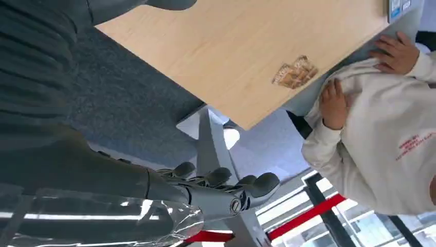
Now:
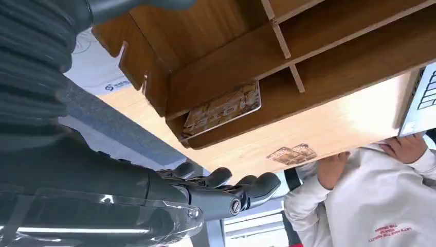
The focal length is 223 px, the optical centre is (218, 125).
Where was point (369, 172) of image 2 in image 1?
[372, 95]
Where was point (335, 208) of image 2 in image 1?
[353, 138]
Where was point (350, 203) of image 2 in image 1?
[366, 129]
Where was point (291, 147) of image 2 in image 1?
[291, 63]
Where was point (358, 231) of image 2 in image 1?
[381, 152]
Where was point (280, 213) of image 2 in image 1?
[305, 190]
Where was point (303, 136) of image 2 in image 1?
[298, 45]
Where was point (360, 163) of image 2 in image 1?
[364, 88]
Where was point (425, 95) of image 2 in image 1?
out of view
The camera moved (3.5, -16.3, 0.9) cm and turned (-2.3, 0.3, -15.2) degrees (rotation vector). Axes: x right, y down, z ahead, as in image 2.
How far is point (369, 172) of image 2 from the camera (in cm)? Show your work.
Same point in image 1: (372, 95)
Lens distortion: small
With the camera's turn undone = (372, 95) rotated by (2.3, -0.3, 15.2) degrees = (374, 127)
Parallax in y = 127 - 172 = -45 px
Pixels from centre = 127 - 125 = 2 px
Depth = (focal length * move down - pixels from centre * move ahead) / parallax = (223 * (-16.3) - 2 * 0.9) / (-45) = (-3634.9 - 1.8) / (-45) = -3636.7 / (-45) = 80.8 cm
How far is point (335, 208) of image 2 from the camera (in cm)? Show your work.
Same point in image 1: (353, 138)
Lens distortion: small
With the camera's turn undone = (353, 138) rotated by (2.3, -0.3, 15.2) degrees = (344, 164)
Parallax in y = 164 - 208 = -44 px
Pixels from centre = 164 - 125 = 39 px
Depth = (focal length * move down - pixels from centre * move ahead) / parallax = (223 * (-16.3) - 39 * 0.9) / (-44) = (-3634.9 - 35.1) / (-44) = -3670 / (-44) = 83.4 cm
